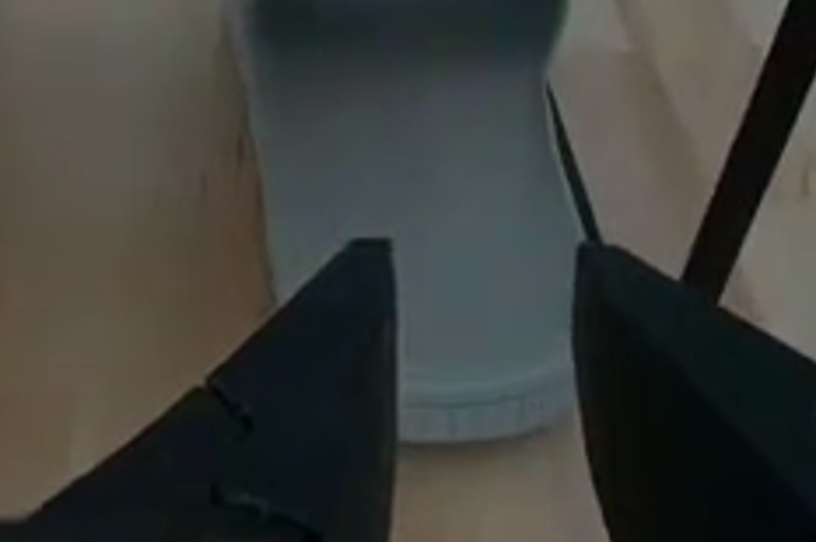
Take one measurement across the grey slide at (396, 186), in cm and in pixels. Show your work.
Real span ≈ 9.2 cm
Endpoints: (265, 193), (566, 179)
Span in pixels = √((566 - 265)² + (193 - 179)²) = 301 px
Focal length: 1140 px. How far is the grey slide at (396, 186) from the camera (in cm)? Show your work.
Distance from the camera = focal length · real span / span in pixels = 1140 · 9.2 / 301 = 34.8 cm
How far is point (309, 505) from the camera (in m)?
0.061
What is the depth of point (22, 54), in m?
0.374
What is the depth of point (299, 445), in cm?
6.6
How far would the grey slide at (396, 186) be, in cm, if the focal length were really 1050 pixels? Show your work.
Distance from the camera = focal length · real span / span in pixels = 1050 · 9.2 / 301 = 32.1 cm
